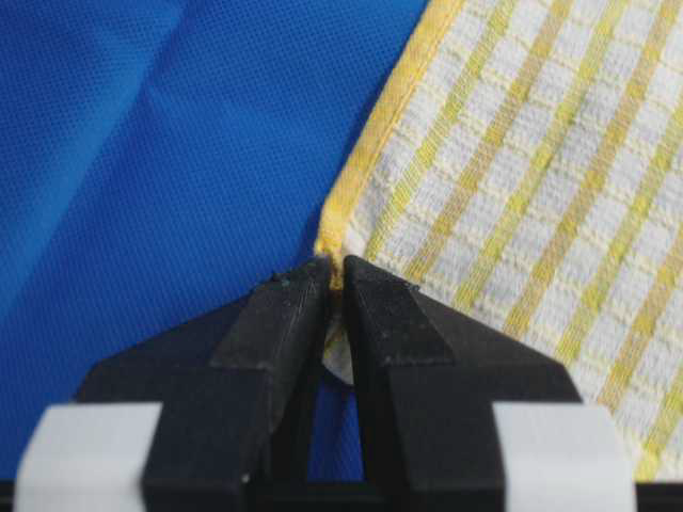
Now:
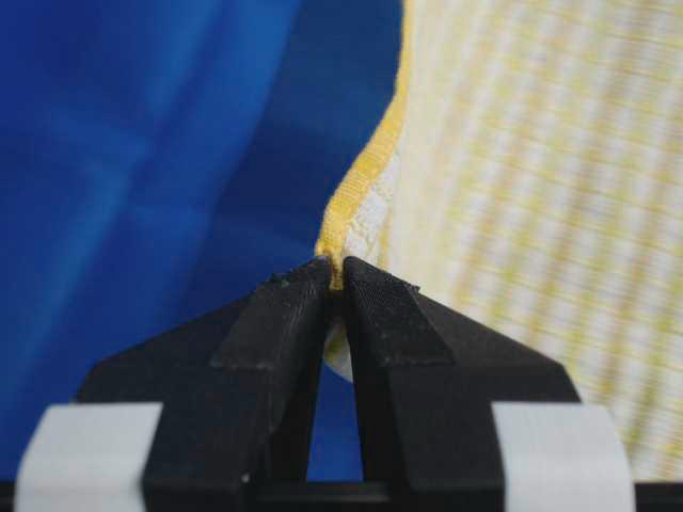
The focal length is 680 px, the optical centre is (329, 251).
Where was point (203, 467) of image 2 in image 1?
on the gripper
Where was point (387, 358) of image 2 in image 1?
on the gripper
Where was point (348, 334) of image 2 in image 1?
on the gripper
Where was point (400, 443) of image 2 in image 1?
on the gripper
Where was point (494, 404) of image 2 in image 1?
on the gripper
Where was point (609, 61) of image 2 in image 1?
out of view
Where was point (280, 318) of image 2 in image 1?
on the gripper
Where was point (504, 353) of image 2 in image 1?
on the gripper
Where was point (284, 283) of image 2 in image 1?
on the gripper
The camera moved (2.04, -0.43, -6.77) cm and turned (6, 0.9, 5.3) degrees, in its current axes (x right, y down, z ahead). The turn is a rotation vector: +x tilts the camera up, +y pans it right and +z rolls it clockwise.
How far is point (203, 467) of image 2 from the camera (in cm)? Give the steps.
Same point in image 1: it moves with the camera, so can't triangulate
Estimated depth ≈ 6.8 cm
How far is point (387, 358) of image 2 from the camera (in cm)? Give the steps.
Same point in image 1: it moves with the camera, so can't triangulate
Estimated depth ≈ 9.4 cm
